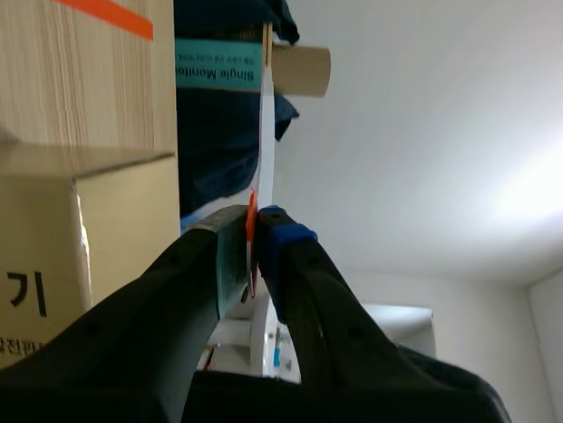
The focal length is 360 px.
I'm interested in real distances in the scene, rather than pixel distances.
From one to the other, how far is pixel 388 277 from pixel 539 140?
1.467 meters

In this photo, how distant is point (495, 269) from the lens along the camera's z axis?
2136 mm

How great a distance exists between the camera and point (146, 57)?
38.6 cm

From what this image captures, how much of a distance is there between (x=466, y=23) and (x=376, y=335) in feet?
3.587

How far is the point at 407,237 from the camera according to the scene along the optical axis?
76.28 inches

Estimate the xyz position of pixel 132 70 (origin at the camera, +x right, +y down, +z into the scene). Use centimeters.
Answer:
(-15.1, -14.3, 36.0)

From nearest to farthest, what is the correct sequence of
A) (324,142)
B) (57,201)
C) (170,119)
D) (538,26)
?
(57,201) < (170,119) < (538,26) < (324,142)

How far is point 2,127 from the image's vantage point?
0.705 ft

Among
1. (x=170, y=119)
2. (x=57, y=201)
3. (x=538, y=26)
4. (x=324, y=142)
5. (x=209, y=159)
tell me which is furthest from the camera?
(x=324, y=142)

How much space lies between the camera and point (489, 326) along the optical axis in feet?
7.444

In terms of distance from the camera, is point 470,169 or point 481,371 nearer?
point 470,169

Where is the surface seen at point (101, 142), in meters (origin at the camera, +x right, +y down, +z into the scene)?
(-0.160, -0.061, 0.317)

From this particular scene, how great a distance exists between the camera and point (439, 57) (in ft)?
3.279

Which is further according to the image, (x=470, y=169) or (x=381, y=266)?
(x=381, y=266)

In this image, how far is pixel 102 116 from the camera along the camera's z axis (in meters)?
0.314

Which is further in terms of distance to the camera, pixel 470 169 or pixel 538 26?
pixel 470 169

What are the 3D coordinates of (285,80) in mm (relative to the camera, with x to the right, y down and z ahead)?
(6, -211, 568)

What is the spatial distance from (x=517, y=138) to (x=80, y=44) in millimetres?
1367

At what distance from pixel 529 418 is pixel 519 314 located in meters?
0.597

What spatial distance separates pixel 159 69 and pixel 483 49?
36.71 inches

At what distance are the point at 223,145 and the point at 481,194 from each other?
136.3 centimetres

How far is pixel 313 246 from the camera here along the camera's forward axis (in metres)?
0.096

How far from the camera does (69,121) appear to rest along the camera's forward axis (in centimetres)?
27.2
